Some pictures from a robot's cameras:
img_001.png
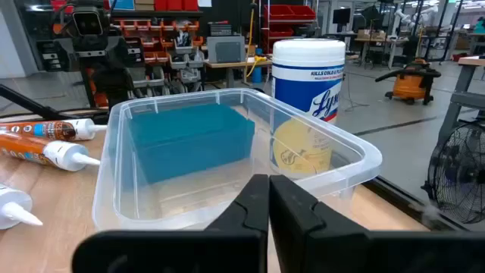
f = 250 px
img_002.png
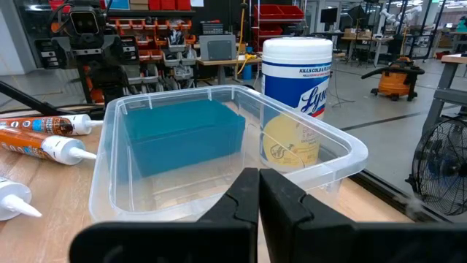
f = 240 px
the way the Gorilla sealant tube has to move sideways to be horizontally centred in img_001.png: right.
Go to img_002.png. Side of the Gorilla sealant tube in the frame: left.
